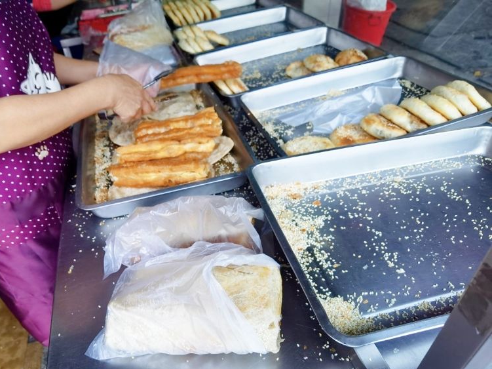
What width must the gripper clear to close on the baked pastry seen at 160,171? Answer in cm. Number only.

5.1

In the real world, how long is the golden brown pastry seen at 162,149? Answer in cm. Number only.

20.7

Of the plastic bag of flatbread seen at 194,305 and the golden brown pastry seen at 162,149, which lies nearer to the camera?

plastic bag of flatbread

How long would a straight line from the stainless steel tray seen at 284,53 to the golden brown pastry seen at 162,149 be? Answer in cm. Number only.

68.0

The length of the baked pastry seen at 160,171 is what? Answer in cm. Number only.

19.5

